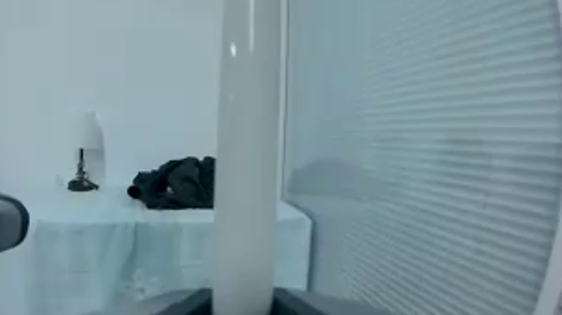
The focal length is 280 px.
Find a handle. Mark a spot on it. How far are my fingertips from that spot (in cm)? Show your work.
Where the fingertips would meet: pixel (228, 280), depth ≈ 10.7 cm
Handle: pixel (247, 118), depth ≈ 9.3 cm
Forward = object depth − fingertip depth = 9.3 − 10.7 = -1.4 cm
Right of the fingertips ≈ 0.8 cm
Down from the fingertips ≈ -6.4 cm
Straight-line distance = √(forward² + right² + down²) = √((-1.4)² + 0.8² + (-6.4)²) = 6.6 cm
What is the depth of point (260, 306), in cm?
8.8
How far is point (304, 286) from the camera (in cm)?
101.2
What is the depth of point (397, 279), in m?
0.620
